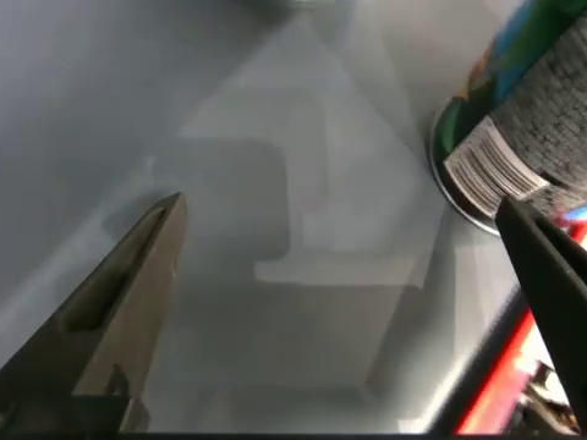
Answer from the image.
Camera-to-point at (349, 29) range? 0.171 metres
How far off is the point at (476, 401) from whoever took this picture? 0.130 metres
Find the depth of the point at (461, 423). 0.129 metres
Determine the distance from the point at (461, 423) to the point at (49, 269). 0.150 metres
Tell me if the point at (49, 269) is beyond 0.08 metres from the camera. yes
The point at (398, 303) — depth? 0.138 metres
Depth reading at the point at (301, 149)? 0.155 metres
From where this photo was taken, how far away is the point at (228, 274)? 0.142 metres
